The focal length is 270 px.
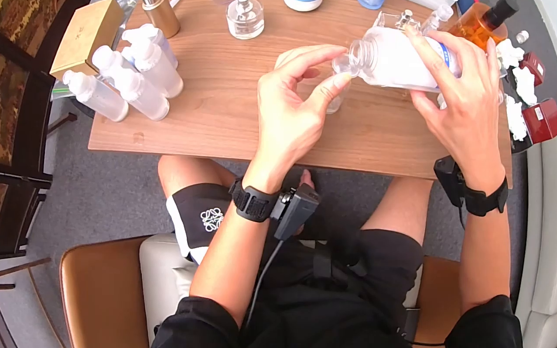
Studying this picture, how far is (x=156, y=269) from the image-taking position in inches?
21.99

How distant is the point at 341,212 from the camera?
93.6 cm

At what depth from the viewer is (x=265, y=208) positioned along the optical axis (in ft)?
0.934

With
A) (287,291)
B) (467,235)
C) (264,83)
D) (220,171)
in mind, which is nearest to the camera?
(264,83)

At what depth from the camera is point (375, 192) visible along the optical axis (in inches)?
38.24

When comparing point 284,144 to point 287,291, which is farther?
point 287,291

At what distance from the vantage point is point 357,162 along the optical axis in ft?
1.172

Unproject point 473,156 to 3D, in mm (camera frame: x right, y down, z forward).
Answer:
(199, -21, 224)

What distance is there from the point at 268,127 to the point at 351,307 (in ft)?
1.067

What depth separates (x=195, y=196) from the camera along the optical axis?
0.521 meters

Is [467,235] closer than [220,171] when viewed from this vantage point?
Yes

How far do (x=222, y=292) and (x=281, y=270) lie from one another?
170mm

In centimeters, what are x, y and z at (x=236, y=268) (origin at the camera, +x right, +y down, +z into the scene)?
(-5.2, 11.2, 30.8)

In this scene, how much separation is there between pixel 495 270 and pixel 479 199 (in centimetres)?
12.1

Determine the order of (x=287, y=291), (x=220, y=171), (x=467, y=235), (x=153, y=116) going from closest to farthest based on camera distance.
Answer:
1. (x=467, y=235)
2. (x=153, y=116)
3. (x=287, y=291)
4. (x=220, y=171)

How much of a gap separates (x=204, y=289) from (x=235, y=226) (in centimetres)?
10.2

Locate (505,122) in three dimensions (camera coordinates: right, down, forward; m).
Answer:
(0.430, -0.107, 0.374)

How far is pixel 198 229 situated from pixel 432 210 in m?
0.883

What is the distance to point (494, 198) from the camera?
0.732 feet

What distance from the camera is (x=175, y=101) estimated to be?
372 millimetres

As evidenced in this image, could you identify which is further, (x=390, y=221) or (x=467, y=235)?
(x=390, y=221)

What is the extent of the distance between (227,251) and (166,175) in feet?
0.998

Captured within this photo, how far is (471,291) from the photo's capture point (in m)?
0.284
